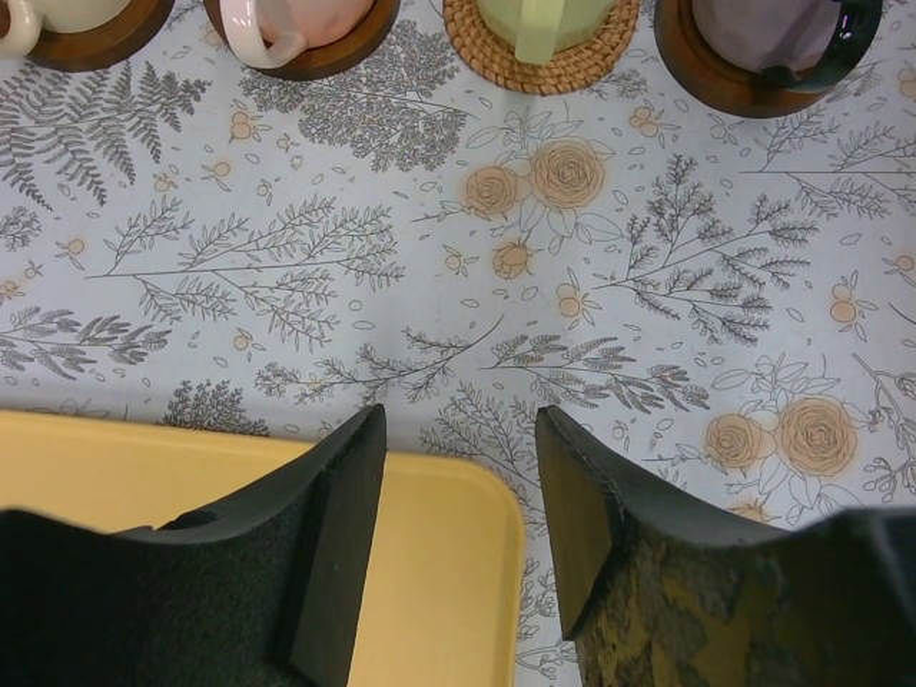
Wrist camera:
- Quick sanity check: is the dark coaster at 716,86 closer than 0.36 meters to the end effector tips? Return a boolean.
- true
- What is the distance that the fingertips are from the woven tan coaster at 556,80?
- approximately 0.226 meters
